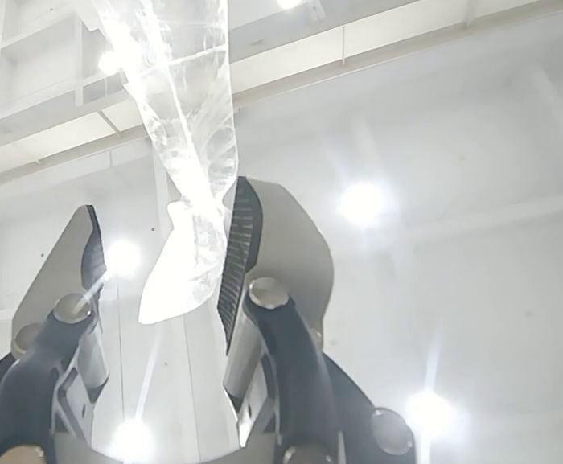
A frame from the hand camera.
Estimate the distance that separates the surface at column 460, row 196 and the surface at column 377, row 289.
(A) 3.33 m (B) 1.81 m (C) 0.99 m (D) 6.11 m
C
the surface at column 345, row 192 further than 8 m from cam
(A) No (B) Yes
A
Checking: how far is the surface at column 460, row 458 from my camera right now?
(A) 9.66 m (B) 5.42 m (C) 3.04 m (D) 17.20 m
C
How far back from the lens is the surface at column 343, row 267?
(A) 6.20 m (B) 3.21 m
B
